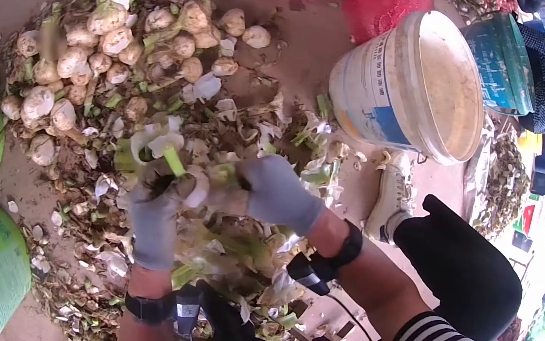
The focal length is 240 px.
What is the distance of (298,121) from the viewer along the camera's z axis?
477 millimetres

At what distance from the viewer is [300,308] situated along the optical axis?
55.4cm

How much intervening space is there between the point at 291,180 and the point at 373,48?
0.921ft

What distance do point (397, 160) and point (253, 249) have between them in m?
0.421

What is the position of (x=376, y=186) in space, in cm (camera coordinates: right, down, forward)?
(27.0, 3.9, 57.8)

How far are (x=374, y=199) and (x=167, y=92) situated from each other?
0.538 metres

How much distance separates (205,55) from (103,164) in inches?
11.12

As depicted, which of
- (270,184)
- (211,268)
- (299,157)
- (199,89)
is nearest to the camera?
(270,184)

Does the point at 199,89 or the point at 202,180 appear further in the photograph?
the point at 199,89

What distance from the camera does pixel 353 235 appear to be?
0.280 metres

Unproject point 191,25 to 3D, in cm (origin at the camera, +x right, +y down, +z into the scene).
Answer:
(-11.5, -22.3, 30.2)

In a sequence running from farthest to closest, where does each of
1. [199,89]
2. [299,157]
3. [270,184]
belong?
[299,157] → [199,89] → [270,184]

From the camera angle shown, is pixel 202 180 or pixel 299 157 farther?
pixel 299 157

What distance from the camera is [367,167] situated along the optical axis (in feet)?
1.826

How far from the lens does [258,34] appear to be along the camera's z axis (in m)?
0.389

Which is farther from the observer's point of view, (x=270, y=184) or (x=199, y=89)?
(x=199, y=89)

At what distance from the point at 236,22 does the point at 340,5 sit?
28.7 centimetres

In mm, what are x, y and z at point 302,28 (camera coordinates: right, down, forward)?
(75, -310, 463)

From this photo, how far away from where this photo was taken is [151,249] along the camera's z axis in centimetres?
24.4

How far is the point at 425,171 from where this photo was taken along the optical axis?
65.7 cm

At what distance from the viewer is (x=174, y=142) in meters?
0.282

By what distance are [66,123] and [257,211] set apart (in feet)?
1.090

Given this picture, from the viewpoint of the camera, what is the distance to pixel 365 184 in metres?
0.563
